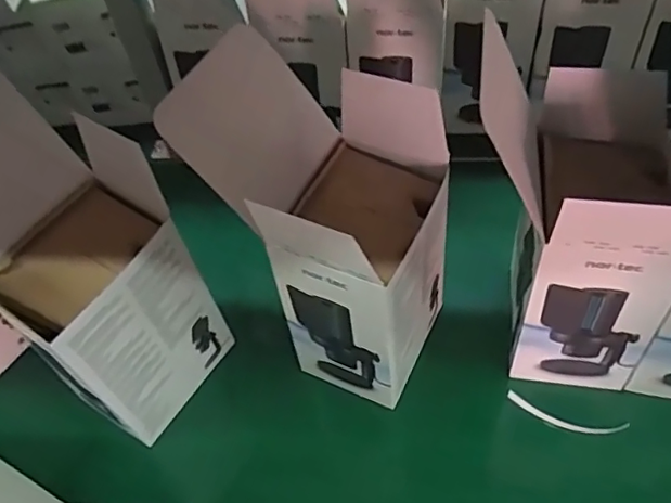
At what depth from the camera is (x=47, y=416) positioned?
2.510 ft

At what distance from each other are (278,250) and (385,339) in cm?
13.0

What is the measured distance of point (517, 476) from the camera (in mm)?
914

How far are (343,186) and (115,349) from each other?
0.817 ft

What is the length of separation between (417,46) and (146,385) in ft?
1.567

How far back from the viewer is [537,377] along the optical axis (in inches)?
25.42

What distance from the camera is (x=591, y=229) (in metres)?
0.463

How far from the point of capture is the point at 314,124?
0.569 metres

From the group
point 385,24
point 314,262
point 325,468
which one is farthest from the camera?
point 325,468

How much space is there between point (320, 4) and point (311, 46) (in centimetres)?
4.8

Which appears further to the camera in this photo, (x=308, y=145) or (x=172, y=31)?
(x=172, y=31)

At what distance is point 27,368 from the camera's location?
751 millimetres

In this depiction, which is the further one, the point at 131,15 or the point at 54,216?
the point at 131,15

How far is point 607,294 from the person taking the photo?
0.526m

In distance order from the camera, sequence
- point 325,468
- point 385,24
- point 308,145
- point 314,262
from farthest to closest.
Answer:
1. point 325,468
2. point 385,24
3. point 308,145
4. point 314,262

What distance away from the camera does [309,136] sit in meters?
0.567

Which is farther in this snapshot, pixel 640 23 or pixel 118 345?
pixel 640 23

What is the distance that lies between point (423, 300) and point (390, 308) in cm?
11.9

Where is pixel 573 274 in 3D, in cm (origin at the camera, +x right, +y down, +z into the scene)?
(19.8, 1.9, 51.2)

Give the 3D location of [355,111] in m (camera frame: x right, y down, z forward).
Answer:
(0.018, -0.131, 0.575)

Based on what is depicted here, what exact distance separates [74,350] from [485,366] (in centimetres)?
47.5

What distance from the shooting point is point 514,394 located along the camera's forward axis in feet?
2.142

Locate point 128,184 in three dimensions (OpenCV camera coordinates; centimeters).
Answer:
(-18.5, -6.0, 55.1)
